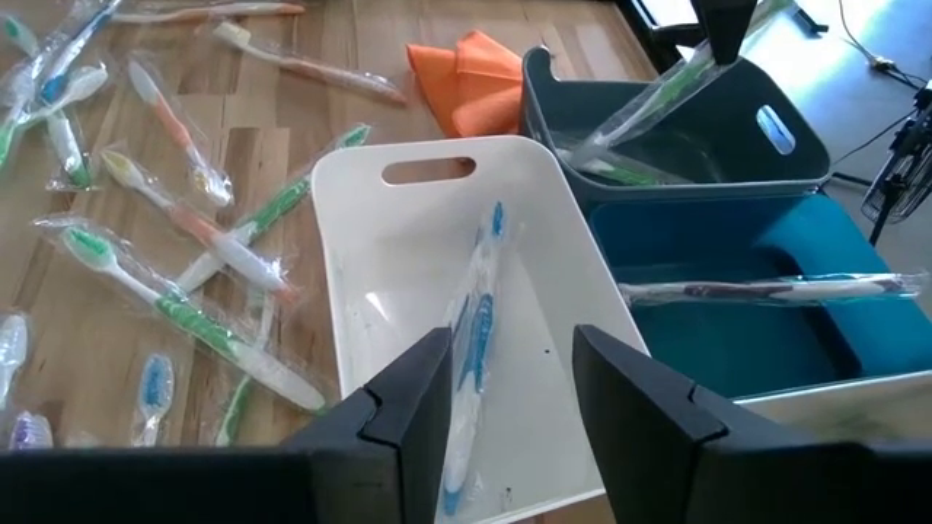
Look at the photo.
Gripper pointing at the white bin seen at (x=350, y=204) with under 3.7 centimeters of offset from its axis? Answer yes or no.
no

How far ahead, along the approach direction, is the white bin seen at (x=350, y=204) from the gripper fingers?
around 17.7 centimeters

